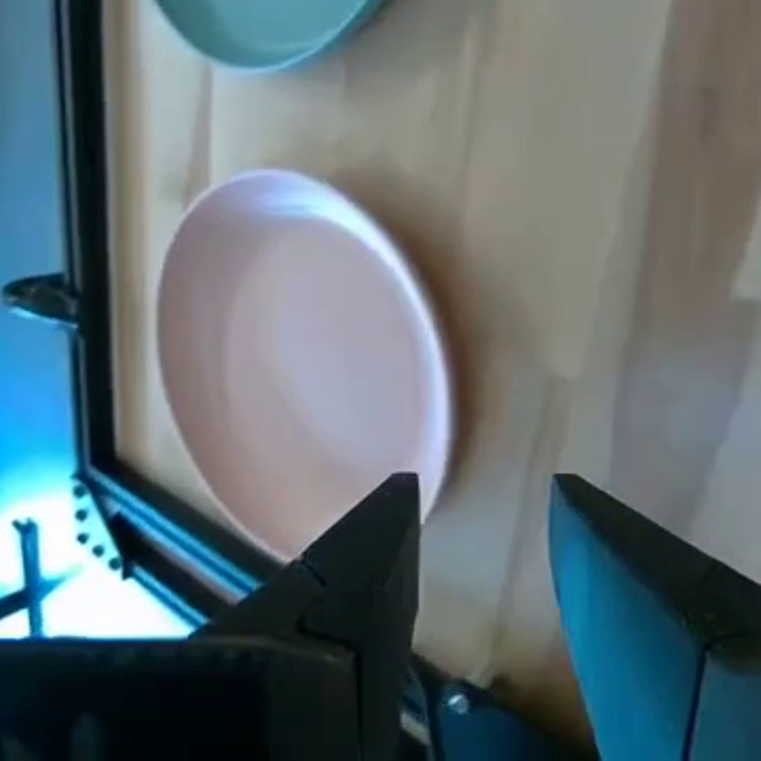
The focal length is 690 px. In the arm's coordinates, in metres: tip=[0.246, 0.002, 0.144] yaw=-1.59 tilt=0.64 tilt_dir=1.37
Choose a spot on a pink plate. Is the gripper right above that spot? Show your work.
Pink plate: at (301, 347)
Spot straight below the gripper: (733, 350)
Offset right in the image ≈ -0.209 m
Offset up in the image ≈ -0.021 m
Image right, in the arm's axes = (cos(yaw), sin(yaw)) = (cos(-1.59), sin(-1.59)) = (-0.019, -1.000)
Image up, in the arm's axes = (-sin(yaw), cos(yaw)) = (1.000, -0.019)
Move = offset right * image right + offset up * image up = -0.209 * (-0.019, -1.000) + (-0.021) * (1.000, -0.019) = (-0.017, 0.209) m
Target = tip + move = (0.246, 0.002) + (-0.017, 0.209) = (0.229, 0.211) m
Distance to move = sqrt((-0.017)^2 + 0.209^2) = 0.210 m
Lined up (within 0.02 m)? 0.210 >= 0.02, so no
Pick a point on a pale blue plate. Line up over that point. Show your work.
Pale blue plate: at (258, 34)
Spot straight below the gripper: (733, 350)
Offset right in the image ≈ -0.212 m
Offset up in the image ≈ 0.126 m
Image right, in the arm's axes = (cos(yaw), sin(yaw)) = (cos(-1.59), sin(-1.59)) = (-0.019, -1.000)
Image up, in the arm's axes = (-sin(yaw), cos(yaw)) = (1.000, -0.019)
Move = offset right * image right + offset up * image up = -0.212 * (-0.019, -1.000) + 0.126 * (1.000, -0.019) = (0.130, 0.210) m
Target = tip + move = (0.246, 0.002) + (0.130, 0.210) = (0.376, 0.212) m
Distance to move = sqrt(0.130^2 + 0.210^2) = 0.247 m
Lined up before the move (within 0.02 m)? 0.247 >= 0.02, so no
